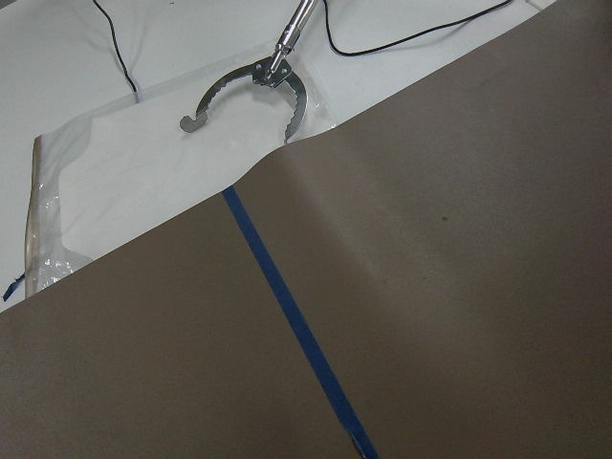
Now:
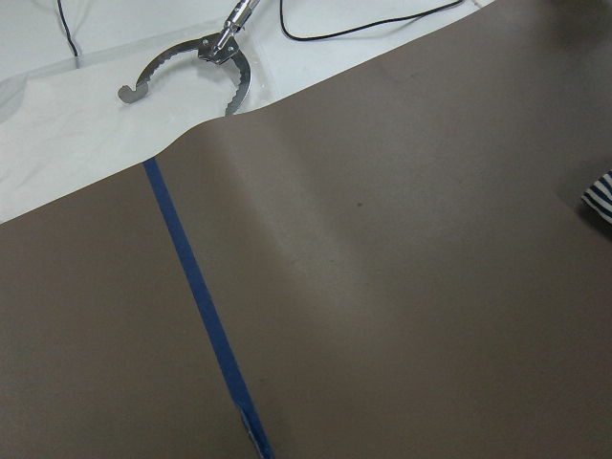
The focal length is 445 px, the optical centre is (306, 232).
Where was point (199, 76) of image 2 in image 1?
[254, 100]
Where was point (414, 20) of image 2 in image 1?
[465, 24]
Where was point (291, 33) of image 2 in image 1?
[340, 49]
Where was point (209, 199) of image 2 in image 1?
[292, 223]
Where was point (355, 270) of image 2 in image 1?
[449, 285]
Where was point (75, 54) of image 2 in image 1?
[133, 90]
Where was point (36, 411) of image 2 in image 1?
[150, 442]
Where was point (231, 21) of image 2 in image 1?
[282, 44]
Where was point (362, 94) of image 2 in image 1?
[433, 106]
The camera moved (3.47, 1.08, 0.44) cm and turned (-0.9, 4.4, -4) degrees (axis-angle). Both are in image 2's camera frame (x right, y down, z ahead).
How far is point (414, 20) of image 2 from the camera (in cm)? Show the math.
In image 1: (465, 24)
Lens distortion: small
With the camera's turn undone = (465, 24) rotated by (0.9, -4.4, 4) degrees = (442, 31)
Parallax in x = 442 - 414 = 28 px
Pixels from centre = 442 - 306 = 136 px
Depth = (focal length * move right - pixels from centre * move ahead) / parallax = (445 * 3.47 - 136 * 0.44) / 28 = (1544.15 - 59.84) / 28 = 1484.31 / 28 = 53.0 cm
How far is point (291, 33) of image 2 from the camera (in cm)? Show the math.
In image 1: (340, 49)
Lens distortion: small
With the camera's turn undone = (340, 49) rotated by (0.9, -4.4, 4) degrees = (319, 43)
Parallax in x = 319 - 291 = 28 px
Pixels from centre = 319 - 306 = 13 px
Depth = (focal length * move right - pixels from centre * move ahead) / parallax = (445 * 3.47 - 13 * 0.44) / 28 = (1544.15 - 5.72) / 28 = 1538.43 / 28 = 54.9 cm
